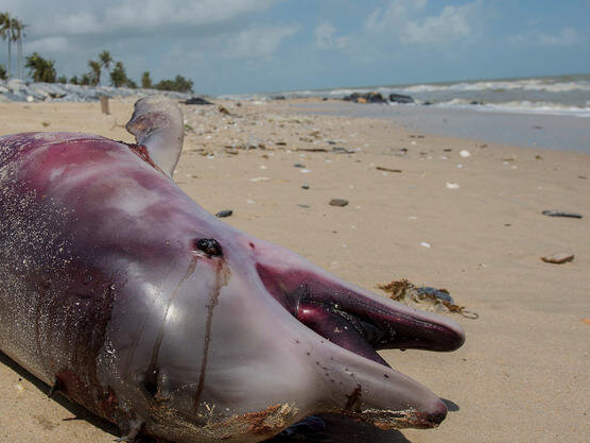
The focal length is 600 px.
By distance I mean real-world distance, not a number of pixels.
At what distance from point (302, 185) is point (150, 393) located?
16.7 feet

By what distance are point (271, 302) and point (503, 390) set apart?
1.32m

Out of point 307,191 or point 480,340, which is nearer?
point 480,340

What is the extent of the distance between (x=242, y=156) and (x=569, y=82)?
48364mm

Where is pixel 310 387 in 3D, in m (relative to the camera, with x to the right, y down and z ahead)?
(0.04, 0.51, 1.93)

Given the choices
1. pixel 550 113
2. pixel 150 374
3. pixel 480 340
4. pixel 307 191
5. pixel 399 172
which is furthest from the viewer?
pixel 550 113

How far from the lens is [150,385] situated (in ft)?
6.12

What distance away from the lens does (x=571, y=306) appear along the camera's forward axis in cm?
380

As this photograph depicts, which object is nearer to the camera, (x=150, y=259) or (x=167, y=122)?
(x=150, y=259)

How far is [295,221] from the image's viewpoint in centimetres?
516

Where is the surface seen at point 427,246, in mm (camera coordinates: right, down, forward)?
(981, 187, 4774)

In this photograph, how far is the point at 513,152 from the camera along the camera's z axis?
11459mm

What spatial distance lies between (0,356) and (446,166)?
7.76 metres

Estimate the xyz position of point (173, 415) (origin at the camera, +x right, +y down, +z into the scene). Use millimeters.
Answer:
(-390, 610, 1892)

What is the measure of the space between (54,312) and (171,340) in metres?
0.49

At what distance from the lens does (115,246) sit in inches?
77.9

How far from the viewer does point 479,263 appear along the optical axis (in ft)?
14.7

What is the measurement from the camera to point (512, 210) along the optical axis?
635 cm

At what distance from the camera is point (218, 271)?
1946 mm

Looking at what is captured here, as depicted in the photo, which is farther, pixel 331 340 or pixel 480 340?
pixel 480 340

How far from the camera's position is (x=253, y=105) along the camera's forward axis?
124 feet

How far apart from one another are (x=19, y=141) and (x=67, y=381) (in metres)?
1.09

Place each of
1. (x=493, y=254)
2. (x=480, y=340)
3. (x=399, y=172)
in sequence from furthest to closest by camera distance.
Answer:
(x=399, y=172), (x=493, y=254), (x=480, y=340)
